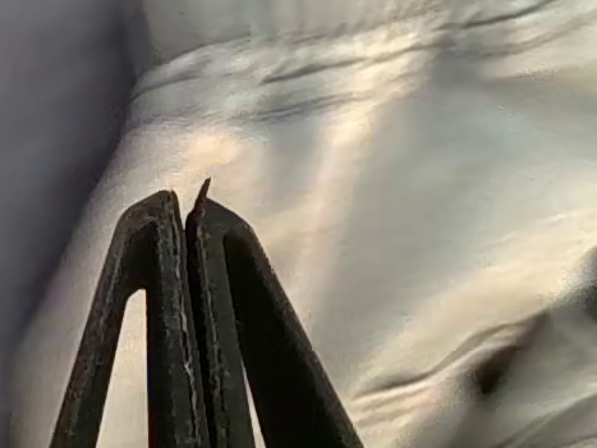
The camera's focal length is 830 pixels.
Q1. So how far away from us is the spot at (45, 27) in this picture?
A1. approximately 171 mm

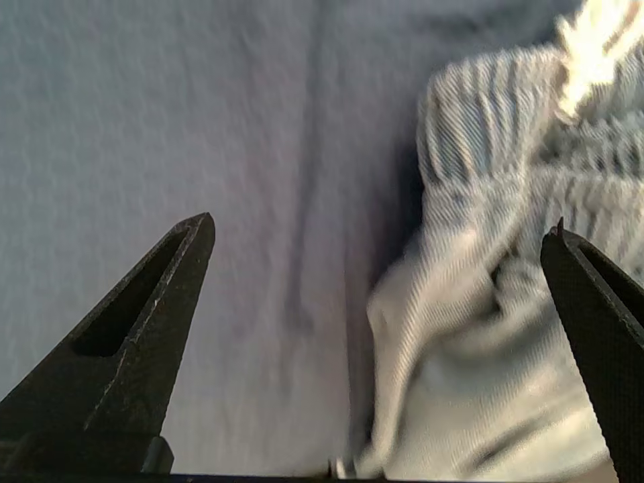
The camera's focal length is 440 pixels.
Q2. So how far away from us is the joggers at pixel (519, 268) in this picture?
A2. approximately 158 mm

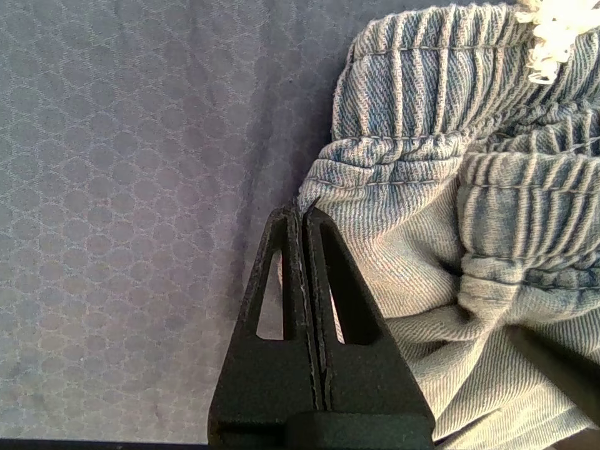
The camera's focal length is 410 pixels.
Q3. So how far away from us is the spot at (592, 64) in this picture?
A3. approximately 137 mm

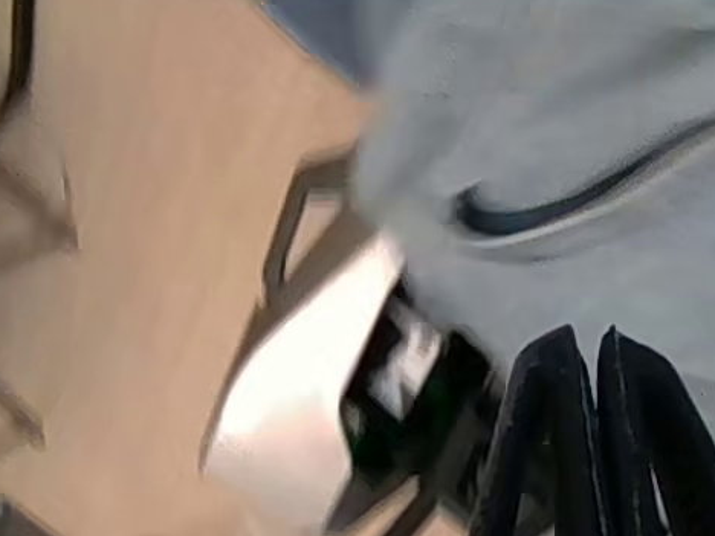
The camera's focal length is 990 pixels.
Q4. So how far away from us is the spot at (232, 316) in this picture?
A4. approximately 1410 mm

